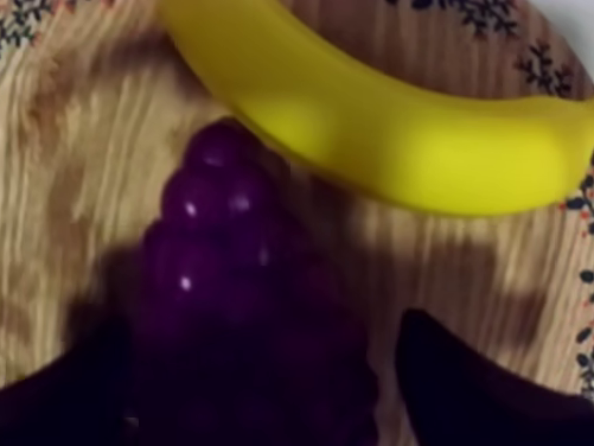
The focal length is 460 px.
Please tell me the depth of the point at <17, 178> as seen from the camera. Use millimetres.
129
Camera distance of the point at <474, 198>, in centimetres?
10.7
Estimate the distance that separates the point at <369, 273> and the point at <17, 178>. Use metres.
0.117
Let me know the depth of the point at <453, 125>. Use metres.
0.104
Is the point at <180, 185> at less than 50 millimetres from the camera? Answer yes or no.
no
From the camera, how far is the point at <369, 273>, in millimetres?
140
